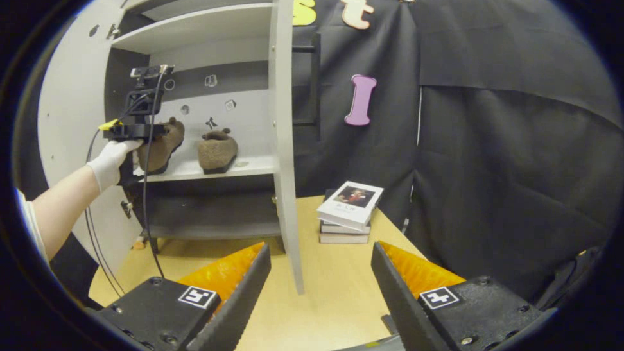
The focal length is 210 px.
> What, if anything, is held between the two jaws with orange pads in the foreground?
Nothing is held between them; the jaws are open and empty.
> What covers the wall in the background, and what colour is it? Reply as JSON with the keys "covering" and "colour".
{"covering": "fabric", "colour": "black"}
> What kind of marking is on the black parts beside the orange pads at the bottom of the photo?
Each has a square black-and-white marker, like a printed tag code.
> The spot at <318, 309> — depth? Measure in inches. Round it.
15 inches
